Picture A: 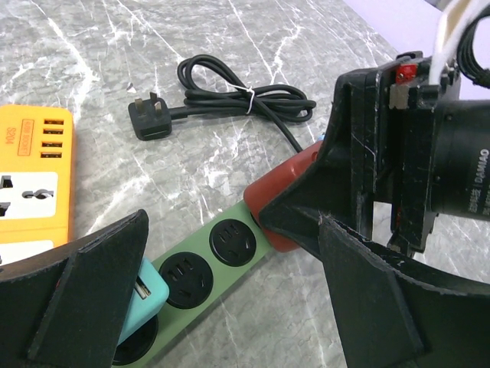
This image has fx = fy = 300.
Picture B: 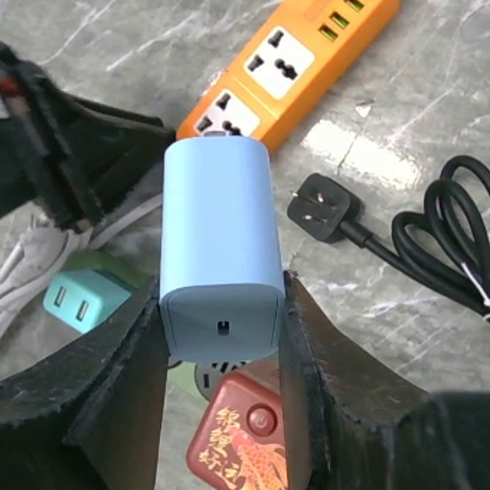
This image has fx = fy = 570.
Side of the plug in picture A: left.
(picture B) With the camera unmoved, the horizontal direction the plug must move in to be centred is left.
